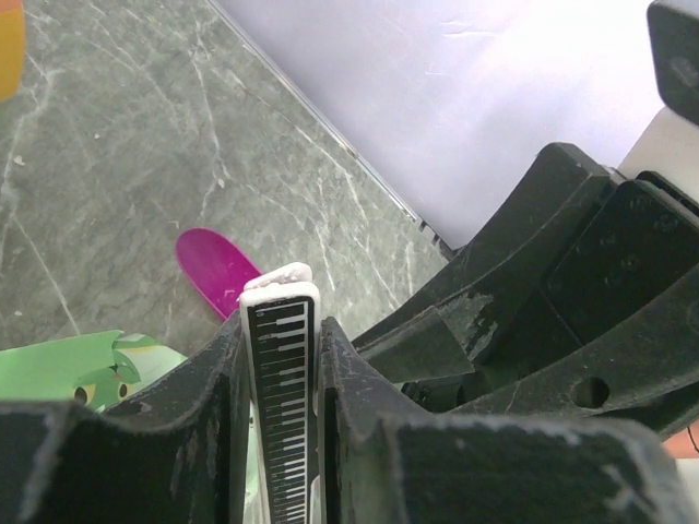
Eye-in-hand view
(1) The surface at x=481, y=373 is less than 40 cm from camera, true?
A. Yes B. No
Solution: A. Yes
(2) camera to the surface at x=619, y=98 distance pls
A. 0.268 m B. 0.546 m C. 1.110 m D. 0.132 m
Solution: B. 0.546 m
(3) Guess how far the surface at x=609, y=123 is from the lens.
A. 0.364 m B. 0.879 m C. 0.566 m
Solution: C. 0.566 m
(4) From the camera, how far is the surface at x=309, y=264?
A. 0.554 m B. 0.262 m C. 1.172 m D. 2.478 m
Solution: A. 0.554 m
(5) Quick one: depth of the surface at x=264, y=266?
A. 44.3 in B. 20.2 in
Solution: B. 20.2 in
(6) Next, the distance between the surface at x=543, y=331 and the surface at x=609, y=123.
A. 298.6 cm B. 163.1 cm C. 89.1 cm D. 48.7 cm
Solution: D. 48.7 cm
